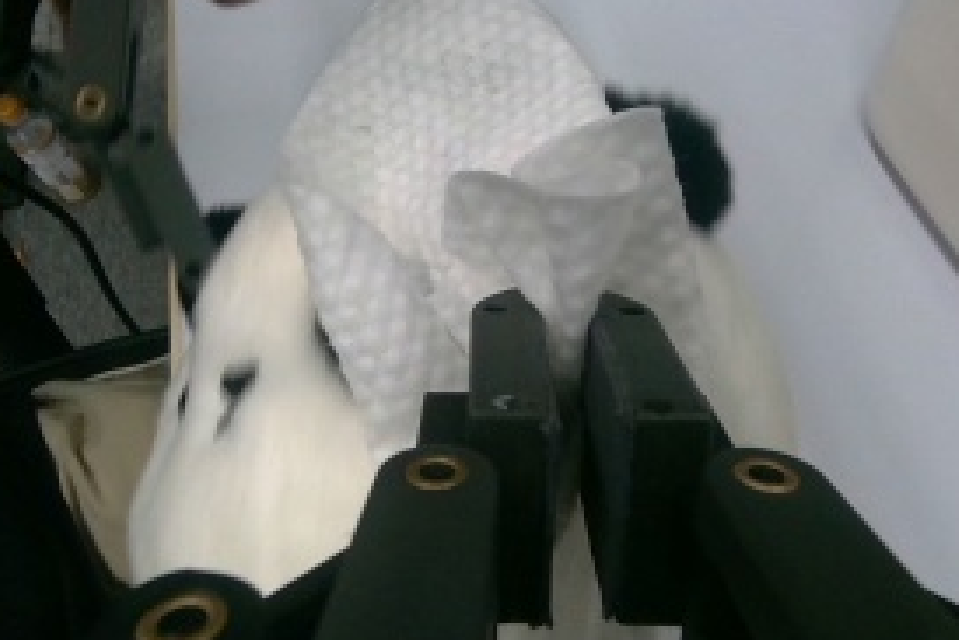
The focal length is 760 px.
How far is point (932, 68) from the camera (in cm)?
25.6
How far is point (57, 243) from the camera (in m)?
1.176
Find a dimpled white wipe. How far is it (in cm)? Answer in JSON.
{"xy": [477, 187], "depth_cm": 10.8}
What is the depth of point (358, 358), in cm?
11.7
